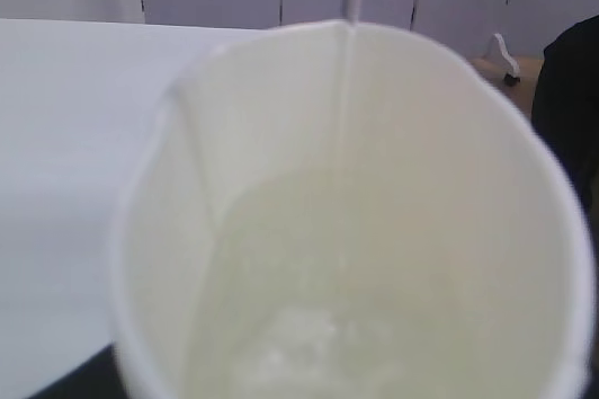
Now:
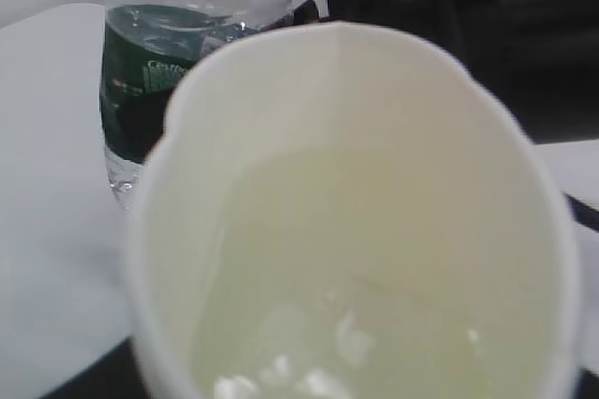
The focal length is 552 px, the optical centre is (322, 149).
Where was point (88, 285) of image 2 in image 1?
out of view
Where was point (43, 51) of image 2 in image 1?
out of view
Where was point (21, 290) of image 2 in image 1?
out of view
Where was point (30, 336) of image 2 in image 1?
out of view
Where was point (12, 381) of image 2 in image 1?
out of view
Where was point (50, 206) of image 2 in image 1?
out of view
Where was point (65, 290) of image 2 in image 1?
out of view
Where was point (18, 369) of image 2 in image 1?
out of view
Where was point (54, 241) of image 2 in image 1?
out of view
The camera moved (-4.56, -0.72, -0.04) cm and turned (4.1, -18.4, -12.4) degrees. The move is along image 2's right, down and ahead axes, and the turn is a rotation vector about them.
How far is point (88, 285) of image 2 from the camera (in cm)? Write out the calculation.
Same point in image 1: out of view, so can't triangulate
Depth by eye ≈ 24.4 cm
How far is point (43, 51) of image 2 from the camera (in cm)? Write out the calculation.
Same point in image 1: out of view, so can't triangulate
Depth by eye ≈ 44.7 cm
